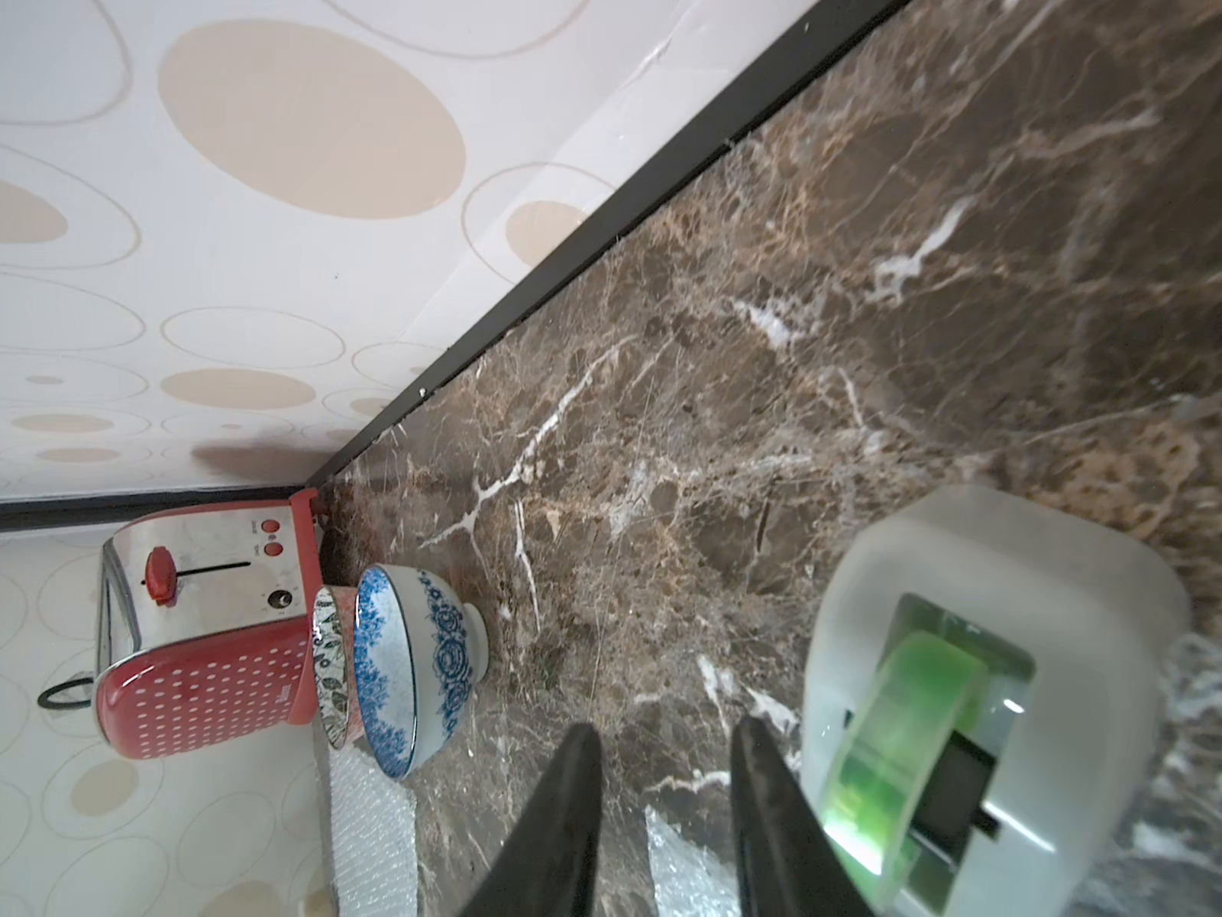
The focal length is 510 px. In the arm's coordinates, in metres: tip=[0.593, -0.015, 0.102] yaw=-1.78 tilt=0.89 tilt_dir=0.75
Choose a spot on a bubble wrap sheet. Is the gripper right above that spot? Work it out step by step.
Bubble wrap sheet: pixel (694, 883)
Where the gripper would land: (865, 639)
Gap right in the image ~ -0.068 m
Gap up in the image ~ -0.105 m
Image right, in the arm's axes = (cos(yaw), sin(yaw)) = (cos(-1.78), sin(-1.78)) = (-0.208, -0.978)
Image up, in the arm's axes = (-sin(yaw), cos(yaw)) = (0.978, -0.208)
Move = gap right * image right + gap up * image up = -0.068 * (-0.208, -0.978) + (-0.105) * (0.978, -0.208) = (-0.089, 0.088) m
Target = tip + move = (0.593, -0.015) + (-0.089, 0.088) = (0.504, 0.073) m
Distance to move = sqrt((-0.089)**2 + 0.088**2) = 0.125 m
Lined up (within 0.02 m)? 0.125 >= 0.02, so no
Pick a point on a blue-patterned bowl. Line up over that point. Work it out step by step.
Blue-patterned bowl: pixel (419, 635)
Where the gripper would land: (865, 639)
Gap right in the image ~ -0.222 m
Gap up in the image ~ -0.039 m
Image right, in the arm's axes = (cos(yaw), sin(yaw)) = (cos(-1.78), sin(-1.78)) = (-0.208, -0.978)
Image up, in the arm's axes = (-sin(yaw), cos(yaw)) = (0.978, -0.208)
Move = gap right * image right + gap up * image up = -0.222 * (-0.208, -0.978) + (-0.039) * (0.978, -0.208) = (0.008, 0.225) m
Target = tip + move = (0.593, -0.015) + (0.008, 0.225) = (0.601, 0.210) m
Distance to move = sqrt(0.008**2 + 0.225**2) = 0.225 m
Lined up already (within 0.02 m)? 0.225 >= 0.02, so no
